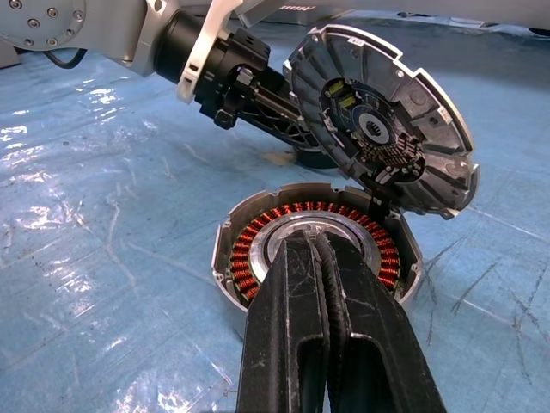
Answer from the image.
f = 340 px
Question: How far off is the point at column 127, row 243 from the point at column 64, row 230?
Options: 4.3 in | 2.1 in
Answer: 2.1 in

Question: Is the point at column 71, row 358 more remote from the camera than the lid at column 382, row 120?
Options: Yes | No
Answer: Yes

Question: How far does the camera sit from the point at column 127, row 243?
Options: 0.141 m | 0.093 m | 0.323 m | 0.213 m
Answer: 0.213 m

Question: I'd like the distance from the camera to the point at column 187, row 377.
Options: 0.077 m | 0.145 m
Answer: 0.145 m

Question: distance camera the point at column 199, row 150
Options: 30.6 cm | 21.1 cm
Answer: 30.6 cm

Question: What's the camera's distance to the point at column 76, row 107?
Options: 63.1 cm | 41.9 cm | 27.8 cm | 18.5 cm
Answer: 41.9 cm

